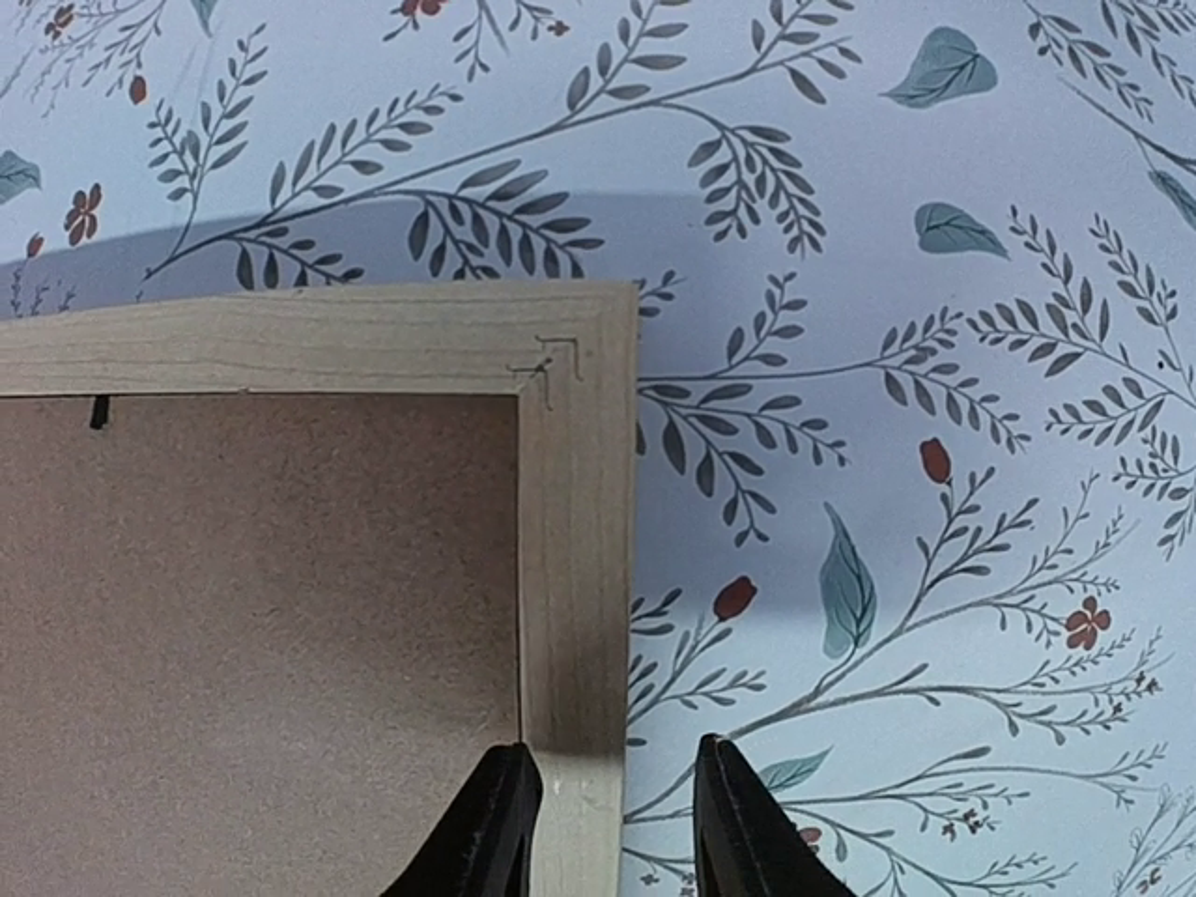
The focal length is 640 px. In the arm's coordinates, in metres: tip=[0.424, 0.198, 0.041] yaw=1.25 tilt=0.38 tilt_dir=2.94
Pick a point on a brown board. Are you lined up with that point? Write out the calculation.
Brown board: pixel (258, 643)
Going straight down, the gripper lands at: (611, 749)
Error right in the image ≈ -0.075 m
Error up in the image ≈ 0.011 m
Image right, in the arm's axes = (cos(yaw), sin(yaw)) = (cos(1.25), sin(1.25)) = (0.315, 0.949)
Image up, in the arm's axes = (-sin(yaw), cos(yaw)) = (-0.949, 0.315)
Move = error right × image right + error up × image up = -0.075 × (0.315, 0.949) + 0.011 × (-0.949, 0.315) = (-0.034, -0.068) m
Target = tip + move = (0.424, 0.198) + (-0.034, -0.068) = (0.390, 0.130) m
Distance to move = √((-0.034)² + (-0.068)²) = 0.076 m
Lined up (within 0.02 m)? 0.076 ≥ 0.02, so no
